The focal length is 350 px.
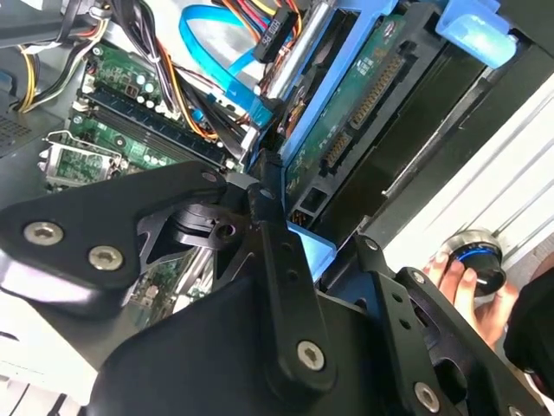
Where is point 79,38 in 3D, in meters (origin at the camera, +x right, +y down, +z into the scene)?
(-0.173, -0.148, 0.300)

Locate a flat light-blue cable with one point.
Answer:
[211,64]

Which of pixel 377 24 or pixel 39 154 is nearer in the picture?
pixel 377 24

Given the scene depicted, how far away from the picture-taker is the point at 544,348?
0.479 meters

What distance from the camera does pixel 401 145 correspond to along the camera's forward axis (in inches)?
4.59

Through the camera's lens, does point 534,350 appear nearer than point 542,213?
No

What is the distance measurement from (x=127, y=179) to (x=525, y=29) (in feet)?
0.566

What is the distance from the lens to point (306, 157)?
133 mm

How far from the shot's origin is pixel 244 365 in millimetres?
63

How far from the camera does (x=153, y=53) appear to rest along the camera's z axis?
24.8 centimetres

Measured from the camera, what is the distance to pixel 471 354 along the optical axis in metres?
0.091

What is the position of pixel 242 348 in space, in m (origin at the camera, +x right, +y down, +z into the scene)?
(-0.006, 0.027, 0.066)

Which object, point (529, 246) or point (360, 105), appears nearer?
point (360, 105)

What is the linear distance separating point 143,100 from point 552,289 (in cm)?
58.7

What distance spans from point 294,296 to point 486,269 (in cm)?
39.1

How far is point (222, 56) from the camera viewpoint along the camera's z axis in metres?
0.319

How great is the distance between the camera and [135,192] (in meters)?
0.086

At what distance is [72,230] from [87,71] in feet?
0.998
